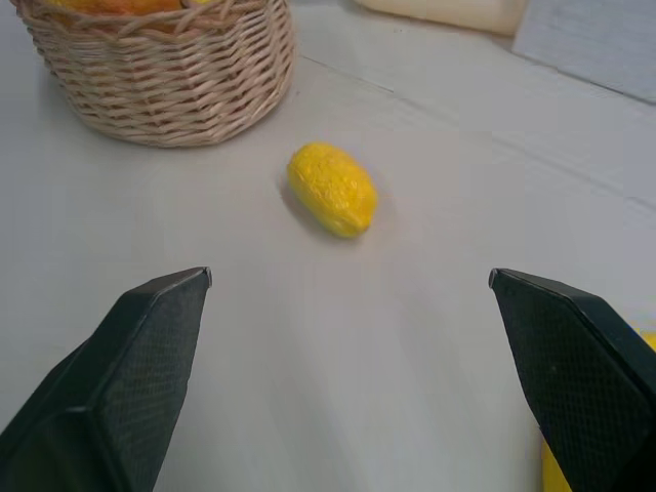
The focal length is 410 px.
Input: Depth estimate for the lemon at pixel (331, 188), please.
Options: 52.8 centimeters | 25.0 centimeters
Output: 25.0 centimeters
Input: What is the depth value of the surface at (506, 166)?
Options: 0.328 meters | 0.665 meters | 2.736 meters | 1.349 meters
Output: 0.328 meters
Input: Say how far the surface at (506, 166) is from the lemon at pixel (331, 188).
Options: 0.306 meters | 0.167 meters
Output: 0.167 meters
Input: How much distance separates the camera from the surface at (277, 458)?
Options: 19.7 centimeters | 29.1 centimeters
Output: 19.7 centimeters
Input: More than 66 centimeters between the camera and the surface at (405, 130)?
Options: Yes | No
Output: No
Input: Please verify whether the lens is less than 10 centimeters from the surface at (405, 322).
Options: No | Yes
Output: No
